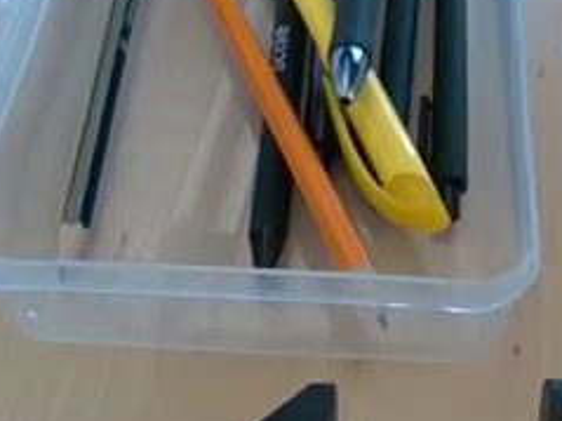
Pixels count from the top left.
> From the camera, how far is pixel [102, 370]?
Depth: 6.9 inches.
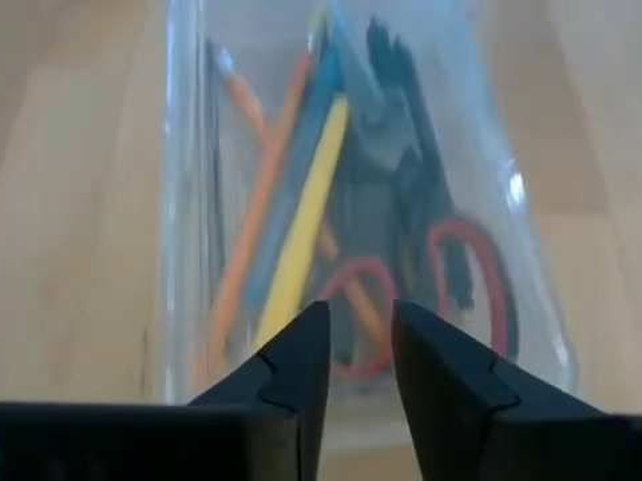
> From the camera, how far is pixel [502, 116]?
Depth: 8.6 inches.
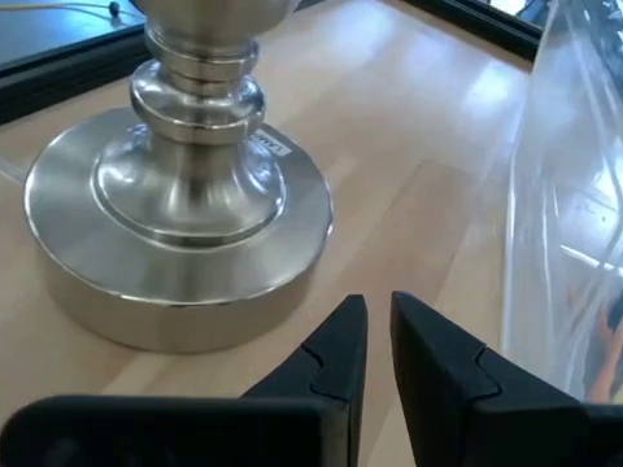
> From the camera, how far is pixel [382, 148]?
Depth: 11.6 inches.
